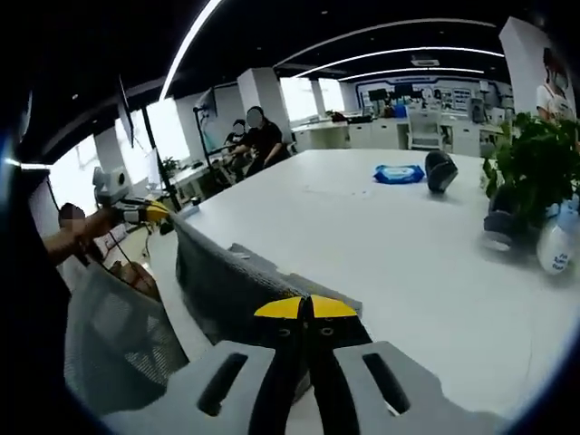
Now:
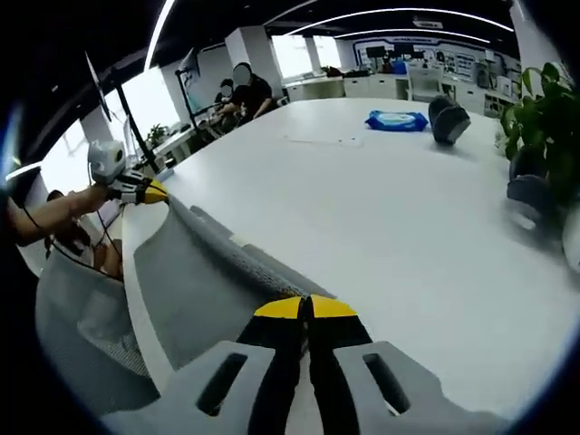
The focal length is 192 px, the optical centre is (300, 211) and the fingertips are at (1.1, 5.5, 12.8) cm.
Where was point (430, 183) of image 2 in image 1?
[424, 226]
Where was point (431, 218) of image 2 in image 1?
[424, 252]
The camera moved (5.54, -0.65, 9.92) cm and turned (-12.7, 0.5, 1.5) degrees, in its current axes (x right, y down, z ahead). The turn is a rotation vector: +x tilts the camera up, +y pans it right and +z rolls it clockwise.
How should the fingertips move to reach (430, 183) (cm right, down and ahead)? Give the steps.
Same point in image 1: (424, 226)
Lens distortion: too large to triangulate
Estimated depth: about 26.1 cm
Right of the camera: about 21.5 cm
Down from the camera: about -4.6 cm
Offset = (right, down, depth) - fingertips = (21.5, -4.6, 26.1) - (1.1, 5.5, 12.8) = (20.4, -10.1, 13.3) cm
Would closing now pinch that exact spot? no
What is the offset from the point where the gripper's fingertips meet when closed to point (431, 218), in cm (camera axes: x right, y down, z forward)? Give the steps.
Same point in image 1: (424, 252)
Lens distortion: too large to triangulate
Estimated depth: about 21.1 cm
Right of the camera: about 17.4 cm
Down from the camera: about 1.0 cm
Offset = (right, down, depth) - fingertips = (17.4, 1.0, 21.1) - (1.1, 5.5, 12.8) = (16.3, -4.5, 8.3) cm
Would closing now pinch that exact spot? no
